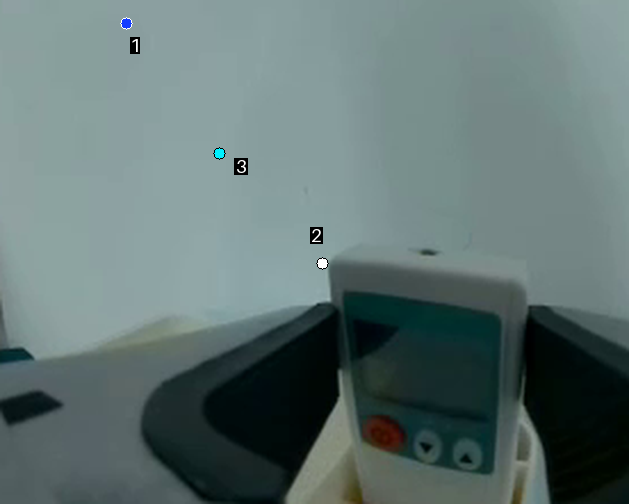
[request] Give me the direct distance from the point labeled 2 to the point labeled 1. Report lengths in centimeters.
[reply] around 48.5 cm
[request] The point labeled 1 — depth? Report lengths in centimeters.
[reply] around 48.2 cm
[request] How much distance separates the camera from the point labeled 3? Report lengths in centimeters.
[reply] around 45.4 cm
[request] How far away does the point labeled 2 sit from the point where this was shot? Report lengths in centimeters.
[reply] around 43.2 cm
